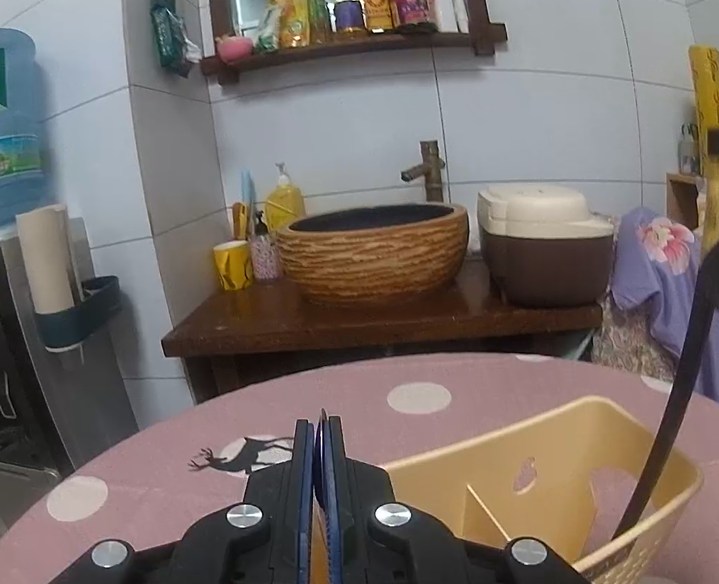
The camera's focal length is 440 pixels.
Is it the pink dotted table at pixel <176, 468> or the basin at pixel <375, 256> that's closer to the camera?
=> The pink dotted table
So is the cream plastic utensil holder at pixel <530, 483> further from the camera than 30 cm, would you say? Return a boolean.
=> False
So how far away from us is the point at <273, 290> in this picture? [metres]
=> About 0.948 m
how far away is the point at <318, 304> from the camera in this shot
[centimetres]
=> About 82.7 cm
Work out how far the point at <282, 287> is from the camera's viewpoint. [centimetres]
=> About 96.6 cm
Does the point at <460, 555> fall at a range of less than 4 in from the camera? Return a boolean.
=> True
